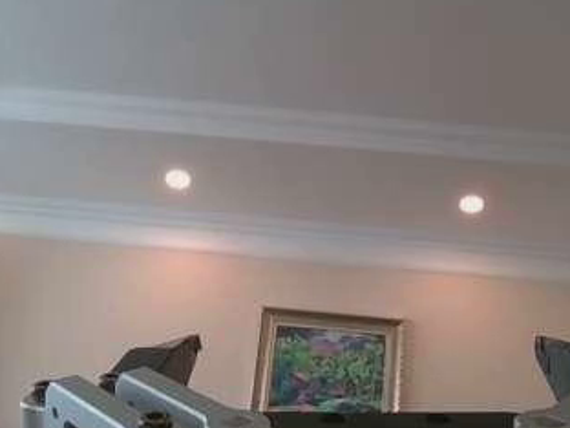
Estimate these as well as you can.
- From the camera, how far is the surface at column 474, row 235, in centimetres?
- Somewhere near 402.0 cm.
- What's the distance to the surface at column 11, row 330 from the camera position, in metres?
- Somewhere near 3.967 m.
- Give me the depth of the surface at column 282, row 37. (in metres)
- I'd estimate 2.750 m.
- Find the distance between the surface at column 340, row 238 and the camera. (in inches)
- I'd say 161.7 in.
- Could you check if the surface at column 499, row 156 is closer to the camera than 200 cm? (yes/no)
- No.
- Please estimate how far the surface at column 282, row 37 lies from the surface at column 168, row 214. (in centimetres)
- Around 170.1 cm.
